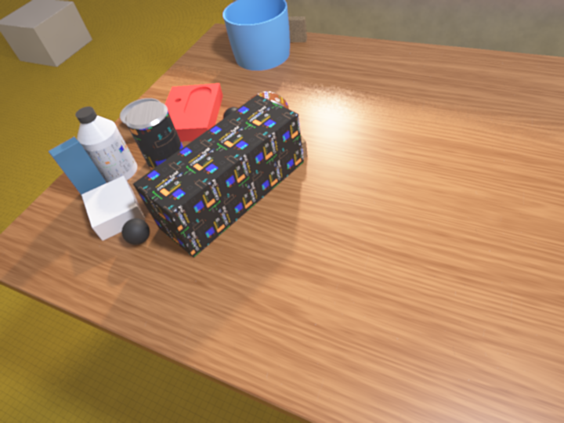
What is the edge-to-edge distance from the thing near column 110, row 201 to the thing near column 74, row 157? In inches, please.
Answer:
0.9 inches
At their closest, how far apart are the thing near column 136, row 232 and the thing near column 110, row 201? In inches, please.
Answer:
0.6 inches
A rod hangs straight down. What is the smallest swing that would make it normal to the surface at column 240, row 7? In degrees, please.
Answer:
90°
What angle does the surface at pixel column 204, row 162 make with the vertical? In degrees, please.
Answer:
90°
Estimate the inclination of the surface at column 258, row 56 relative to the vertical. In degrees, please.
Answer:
4°
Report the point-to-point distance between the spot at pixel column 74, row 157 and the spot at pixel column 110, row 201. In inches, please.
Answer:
3.7 inches
